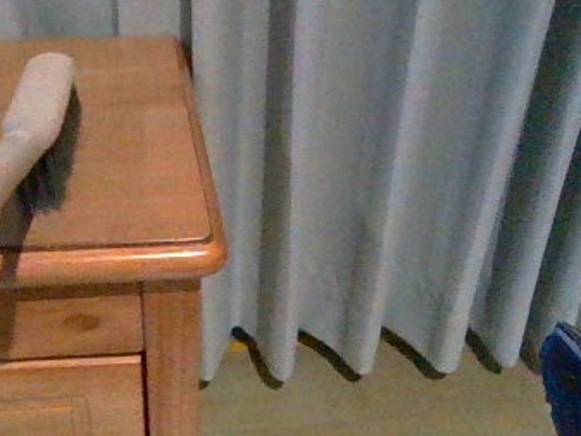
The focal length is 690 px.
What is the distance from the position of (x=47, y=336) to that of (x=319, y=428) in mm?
628

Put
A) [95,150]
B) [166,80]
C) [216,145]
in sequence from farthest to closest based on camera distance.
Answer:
[216,145] > [166,80] > [95,150]

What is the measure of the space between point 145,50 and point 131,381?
0.380m

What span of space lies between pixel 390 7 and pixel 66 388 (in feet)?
1.789

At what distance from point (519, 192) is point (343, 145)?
26.0 cm

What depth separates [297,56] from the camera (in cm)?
75.1

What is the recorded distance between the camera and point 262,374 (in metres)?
1.074

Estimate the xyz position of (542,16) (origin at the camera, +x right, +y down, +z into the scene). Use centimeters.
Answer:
(27.5, -22.3, 78.8)

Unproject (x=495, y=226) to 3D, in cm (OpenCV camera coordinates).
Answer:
(28.7, 1.1, 101.6)

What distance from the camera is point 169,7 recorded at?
0.747 m

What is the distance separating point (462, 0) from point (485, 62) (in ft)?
0.289

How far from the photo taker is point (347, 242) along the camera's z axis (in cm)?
97.3

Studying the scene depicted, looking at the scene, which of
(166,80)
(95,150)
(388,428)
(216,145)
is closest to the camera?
(95,150)

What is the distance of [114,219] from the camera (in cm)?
44.3

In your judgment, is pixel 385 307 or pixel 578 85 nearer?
pixel 578 85

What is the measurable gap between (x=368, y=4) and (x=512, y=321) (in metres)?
0.539

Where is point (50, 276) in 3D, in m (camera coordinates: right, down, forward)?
(-0.147, 0.036, 0.410)

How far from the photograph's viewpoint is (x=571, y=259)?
3.311 feet

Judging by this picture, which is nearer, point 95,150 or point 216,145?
point 95,150

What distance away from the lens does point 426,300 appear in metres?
1.059

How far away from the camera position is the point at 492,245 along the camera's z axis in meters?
1.031

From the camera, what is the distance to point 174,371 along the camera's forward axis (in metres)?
0.488

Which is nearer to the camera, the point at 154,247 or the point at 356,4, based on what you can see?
the point at 154,247
